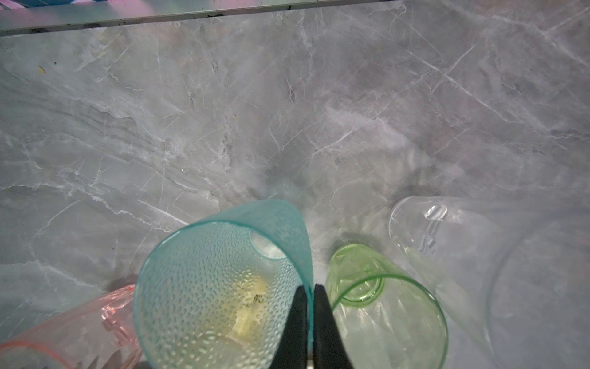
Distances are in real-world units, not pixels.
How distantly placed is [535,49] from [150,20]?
0.419 metres

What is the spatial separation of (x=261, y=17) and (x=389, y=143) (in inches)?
7.23

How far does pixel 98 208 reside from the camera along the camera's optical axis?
0.730 ft

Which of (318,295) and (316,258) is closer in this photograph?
(318,295)

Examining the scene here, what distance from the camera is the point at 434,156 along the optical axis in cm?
22.5

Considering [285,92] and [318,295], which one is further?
[285,92]

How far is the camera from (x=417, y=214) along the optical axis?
0.227 metres

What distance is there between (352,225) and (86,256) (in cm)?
29.0

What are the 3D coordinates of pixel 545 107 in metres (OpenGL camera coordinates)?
(0.258, 0.071, -0.224)

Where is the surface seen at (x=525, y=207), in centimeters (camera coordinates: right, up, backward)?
(23.9, -3.1, -22.7)

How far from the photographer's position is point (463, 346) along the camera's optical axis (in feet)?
0.764

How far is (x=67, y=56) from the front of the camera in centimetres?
21.7

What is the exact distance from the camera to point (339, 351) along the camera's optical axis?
60mm

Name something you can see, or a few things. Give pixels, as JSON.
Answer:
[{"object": "teal glass", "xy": [217, 287]}]

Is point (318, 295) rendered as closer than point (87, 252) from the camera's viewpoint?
Yes

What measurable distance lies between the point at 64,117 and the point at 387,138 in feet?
1.127

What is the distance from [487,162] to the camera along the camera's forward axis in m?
0.225

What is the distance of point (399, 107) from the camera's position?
0.223 m
